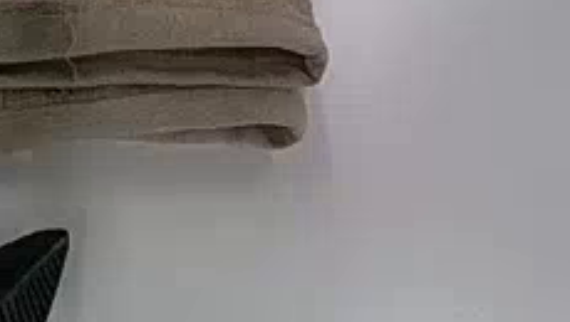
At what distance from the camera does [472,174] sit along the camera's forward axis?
0.287 meters

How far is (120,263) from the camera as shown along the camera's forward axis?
19.8 cm

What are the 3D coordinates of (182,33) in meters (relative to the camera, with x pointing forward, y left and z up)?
(0.184, 0.036, 0.045)

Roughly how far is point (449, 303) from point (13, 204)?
19.3 cm

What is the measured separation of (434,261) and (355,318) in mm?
52

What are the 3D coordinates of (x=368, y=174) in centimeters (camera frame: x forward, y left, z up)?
(25.6, -3.9, -0.6)

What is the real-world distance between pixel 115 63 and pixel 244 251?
0.294 feet

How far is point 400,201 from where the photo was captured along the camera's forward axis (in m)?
0.261

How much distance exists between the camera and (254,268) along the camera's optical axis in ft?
0.724

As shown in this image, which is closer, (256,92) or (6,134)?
(6,134)

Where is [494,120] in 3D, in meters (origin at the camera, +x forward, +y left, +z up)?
(0.304, -0.118, 0.023)

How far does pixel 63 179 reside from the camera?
0.640 feet

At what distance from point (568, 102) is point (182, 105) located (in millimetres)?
259

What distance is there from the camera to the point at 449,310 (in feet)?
0.848

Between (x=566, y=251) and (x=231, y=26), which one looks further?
(x=566, y=251)

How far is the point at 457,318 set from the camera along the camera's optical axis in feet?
0.851

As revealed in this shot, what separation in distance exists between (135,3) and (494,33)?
0.228m

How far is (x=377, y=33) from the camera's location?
0.281m

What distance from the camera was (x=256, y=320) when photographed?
21.6 centimetres

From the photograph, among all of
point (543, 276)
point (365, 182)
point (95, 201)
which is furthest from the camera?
point (543, 276)

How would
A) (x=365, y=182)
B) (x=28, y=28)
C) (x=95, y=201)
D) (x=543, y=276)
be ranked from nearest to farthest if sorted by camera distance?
(x=28, y=28) < (x=95, y=201) < (x=365, y=182) < (x=543, y=276)

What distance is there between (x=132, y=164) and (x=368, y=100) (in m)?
0.121

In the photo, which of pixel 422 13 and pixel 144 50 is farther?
pixel 422 13
